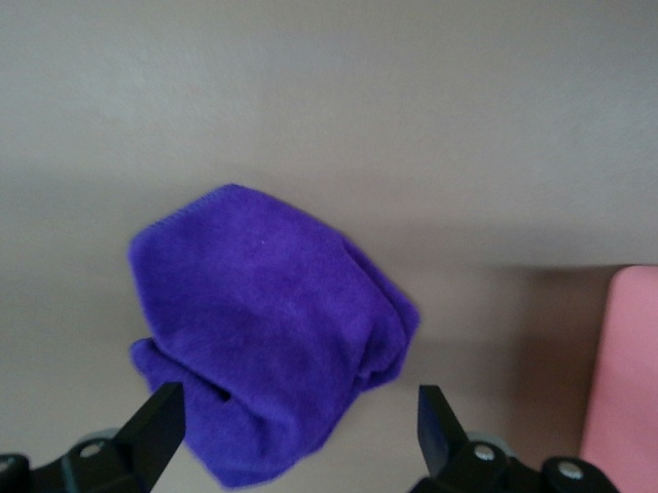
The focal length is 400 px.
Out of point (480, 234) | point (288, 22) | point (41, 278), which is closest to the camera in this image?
point (288, 22)

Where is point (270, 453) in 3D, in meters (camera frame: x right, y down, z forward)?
(-0.035, 0.118, 0.227)

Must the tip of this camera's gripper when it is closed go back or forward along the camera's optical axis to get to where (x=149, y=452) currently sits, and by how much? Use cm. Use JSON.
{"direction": "back", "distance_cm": 4.3}

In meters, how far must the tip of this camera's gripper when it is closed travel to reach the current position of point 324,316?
0.074

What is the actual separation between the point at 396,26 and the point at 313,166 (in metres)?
0.091

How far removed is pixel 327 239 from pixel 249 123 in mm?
83

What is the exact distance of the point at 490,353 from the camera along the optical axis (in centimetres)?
26.0

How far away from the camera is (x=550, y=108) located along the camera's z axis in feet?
0.738

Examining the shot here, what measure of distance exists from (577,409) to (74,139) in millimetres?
370

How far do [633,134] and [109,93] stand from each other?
308 millimetres

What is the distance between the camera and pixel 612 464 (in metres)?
0.237

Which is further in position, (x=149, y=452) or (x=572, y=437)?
(x=572, y=437)

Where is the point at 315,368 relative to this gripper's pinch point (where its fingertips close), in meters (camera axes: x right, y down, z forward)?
(0.001, 0.010, 0.068)

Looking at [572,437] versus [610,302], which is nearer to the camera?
[610,302]

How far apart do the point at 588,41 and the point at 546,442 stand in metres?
0.254

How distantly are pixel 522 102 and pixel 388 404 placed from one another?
0.209m

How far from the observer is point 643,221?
0.236 m

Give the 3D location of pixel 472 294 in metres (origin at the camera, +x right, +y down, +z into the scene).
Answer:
(0.089, 0.029, 0.252)

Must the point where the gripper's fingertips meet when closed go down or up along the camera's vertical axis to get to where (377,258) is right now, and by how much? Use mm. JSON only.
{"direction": "up", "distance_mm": 53}

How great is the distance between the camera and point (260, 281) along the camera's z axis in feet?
0.783

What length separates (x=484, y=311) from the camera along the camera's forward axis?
254mm

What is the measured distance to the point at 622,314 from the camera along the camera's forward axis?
23.3 centimetres

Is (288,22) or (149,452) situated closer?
(149,452)

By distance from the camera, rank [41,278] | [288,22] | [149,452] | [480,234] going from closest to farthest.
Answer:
[149,452], [288,22], [480,234], [41,278]

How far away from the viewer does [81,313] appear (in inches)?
10.65

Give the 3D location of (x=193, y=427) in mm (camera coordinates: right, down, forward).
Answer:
(-81, 106, 234)

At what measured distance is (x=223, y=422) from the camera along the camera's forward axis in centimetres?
22.8
